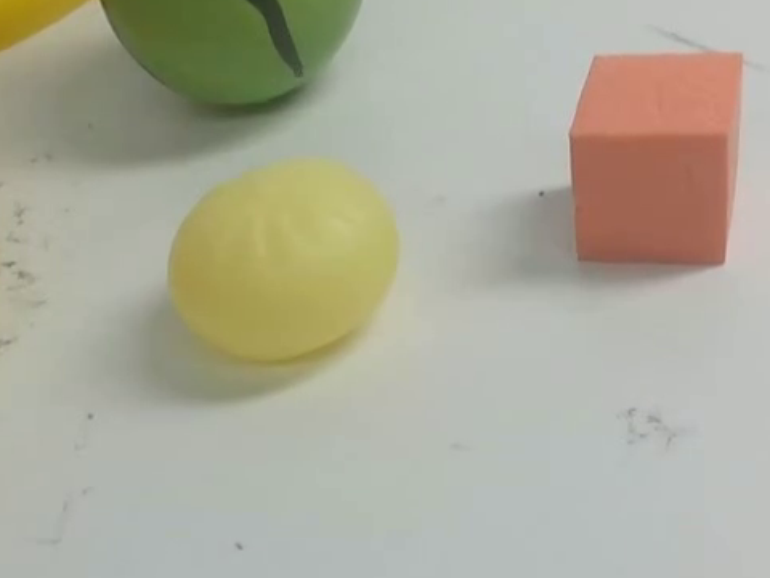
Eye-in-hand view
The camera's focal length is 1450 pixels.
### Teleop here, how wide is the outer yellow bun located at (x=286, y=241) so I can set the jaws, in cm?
5.2cm

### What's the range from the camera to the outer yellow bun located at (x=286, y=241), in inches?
12.2in

